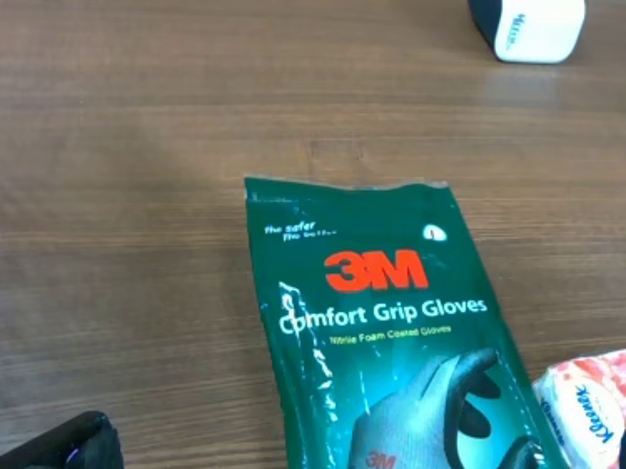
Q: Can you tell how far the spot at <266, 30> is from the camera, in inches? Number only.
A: 19.7
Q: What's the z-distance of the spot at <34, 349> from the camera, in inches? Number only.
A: 10.8
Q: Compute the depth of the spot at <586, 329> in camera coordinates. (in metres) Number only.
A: 0.305
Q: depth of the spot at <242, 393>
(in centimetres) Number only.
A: 26.5
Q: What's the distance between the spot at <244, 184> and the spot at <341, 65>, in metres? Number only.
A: 0.174
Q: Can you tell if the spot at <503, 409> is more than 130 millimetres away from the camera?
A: yes
